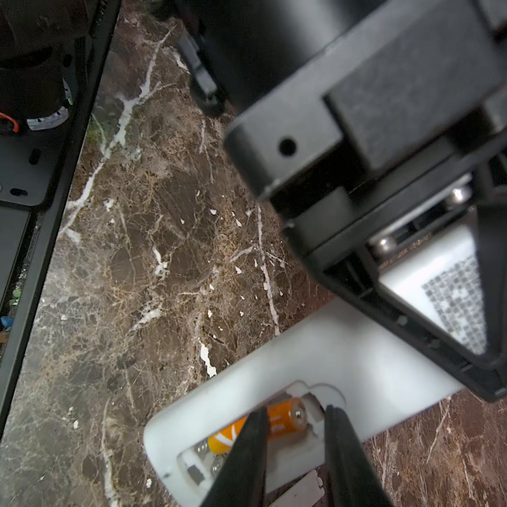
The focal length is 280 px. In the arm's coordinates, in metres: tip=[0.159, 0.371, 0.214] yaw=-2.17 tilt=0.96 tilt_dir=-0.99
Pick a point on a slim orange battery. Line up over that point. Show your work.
Slim orange battery: pixel (287, 414)
Spot straight below the gripper: (281, 423)
Gap right in the image ≈ 0.002 m
Gap up in the image ≈ 0.002 m
Image right, in the arm's axes = (cos(yaw), sin(yaw)) = (cos(-2.17), sin(-2.17)) = (-0.564, -0.826)
Image up, in the arm's axes = (-sin(yaw), cos(yaw)) = (0.826, -0.564)
Move = gap right × image right + gap up × image up = 0.002 × (-0.564, -0.826) + 0.002 × (0.826, -0.564) = (0.001, -0.003) m
New position = tip + move = (0.159, 0.371) + (0.001, -0.003) = (0.160, 0.368) m
Length of the move = √(0.001² + (-0.003)²) = 0.003 m
Lined up already (within 0.02 m)? 0.003 < 0.02, so yes
